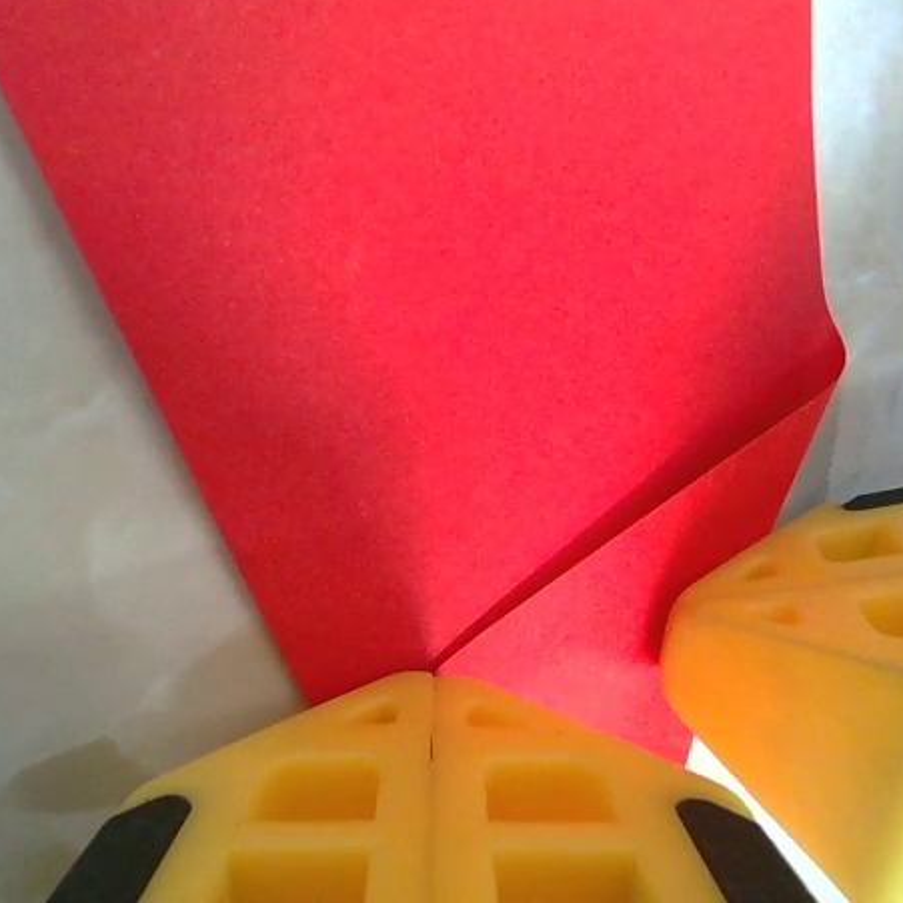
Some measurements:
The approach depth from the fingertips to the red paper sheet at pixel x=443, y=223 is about 10mm.
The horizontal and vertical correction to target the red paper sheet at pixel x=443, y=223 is 1mm to the right and 56mm up.
